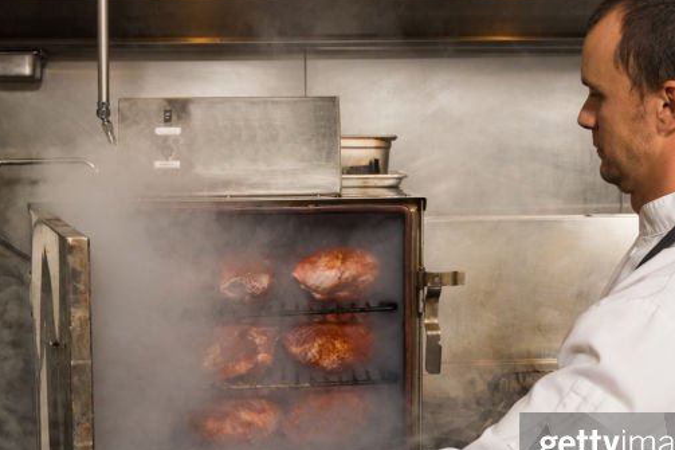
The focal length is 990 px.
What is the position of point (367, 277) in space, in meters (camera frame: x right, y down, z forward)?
(0.08, 0.14, 2.56)

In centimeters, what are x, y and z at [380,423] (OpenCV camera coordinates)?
(11, 52, 253)

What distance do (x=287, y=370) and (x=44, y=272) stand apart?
0.84 meters

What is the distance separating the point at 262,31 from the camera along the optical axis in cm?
306

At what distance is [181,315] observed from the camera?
244 cm

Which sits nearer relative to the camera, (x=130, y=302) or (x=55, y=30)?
(x=130, y=302)

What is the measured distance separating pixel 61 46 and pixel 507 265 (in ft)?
4.93

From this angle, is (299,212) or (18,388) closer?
(299,212)

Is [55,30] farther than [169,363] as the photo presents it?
Yes

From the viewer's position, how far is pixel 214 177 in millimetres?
2356

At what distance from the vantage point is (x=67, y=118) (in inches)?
122

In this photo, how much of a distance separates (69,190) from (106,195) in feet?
2.28

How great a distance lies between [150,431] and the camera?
2.39 m

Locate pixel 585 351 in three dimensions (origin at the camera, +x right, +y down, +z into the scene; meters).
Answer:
(0.31, 0.16, 1.22)

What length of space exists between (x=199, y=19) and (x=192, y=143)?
0.79m

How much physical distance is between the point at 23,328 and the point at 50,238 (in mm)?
1511

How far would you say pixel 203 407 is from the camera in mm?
2453

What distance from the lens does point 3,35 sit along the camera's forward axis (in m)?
3.07

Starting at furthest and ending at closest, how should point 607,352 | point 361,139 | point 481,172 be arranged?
point 481,172, point 361,139, point 607,352

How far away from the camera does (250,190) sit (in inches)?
91.9

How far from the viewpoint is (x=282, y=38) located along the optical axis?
121 inches

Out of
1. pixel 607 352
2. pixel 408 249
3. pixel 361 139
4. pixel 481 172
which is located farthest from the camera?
pixel 481 172

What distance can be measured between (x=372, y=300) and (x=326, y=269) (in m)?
0.15
